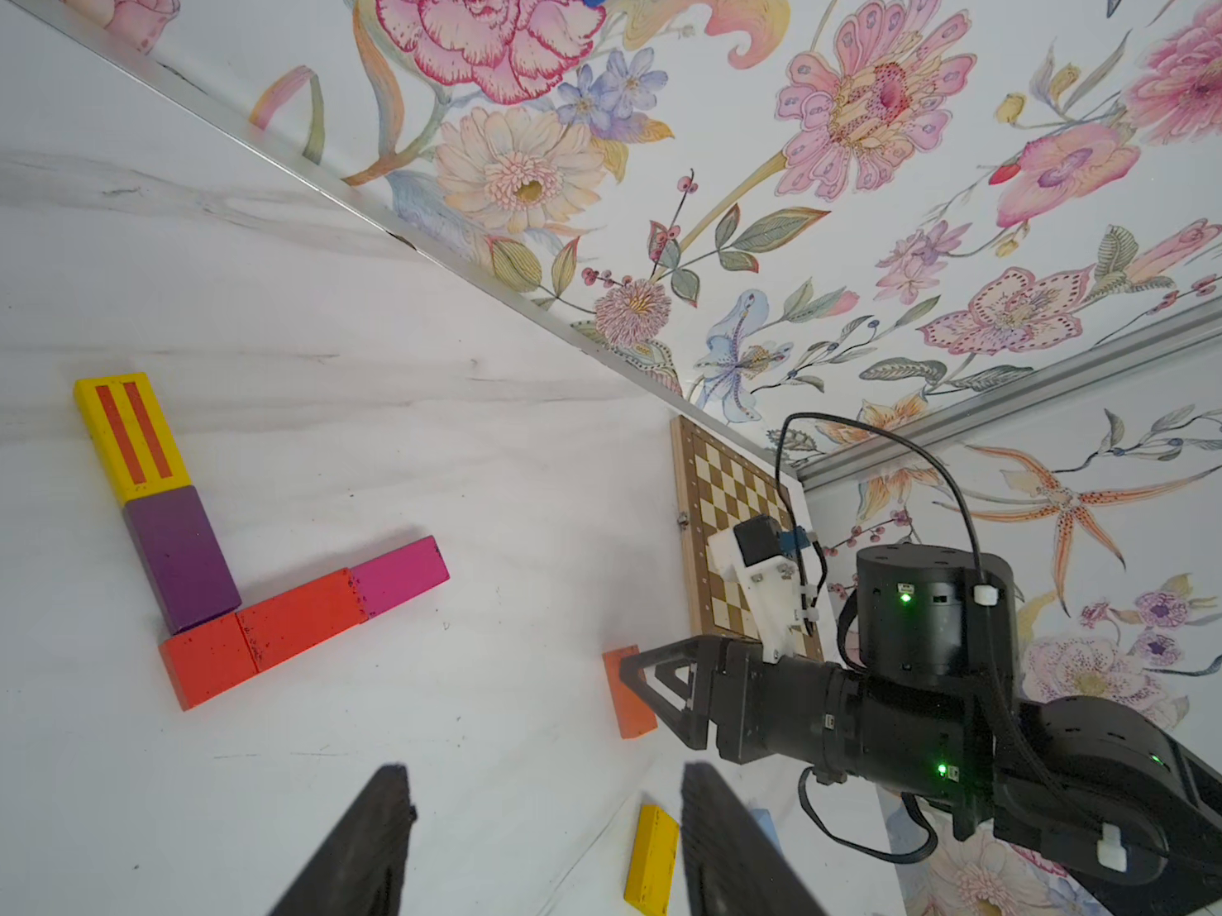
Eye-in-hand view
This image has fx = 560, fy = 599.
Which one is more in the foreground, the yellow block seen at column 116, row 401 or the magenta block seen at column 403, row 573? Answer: yellow block
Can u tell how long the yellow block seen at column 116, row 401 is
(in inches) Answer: 2.2
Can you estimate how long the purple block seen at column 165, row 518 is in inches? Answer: 2.4
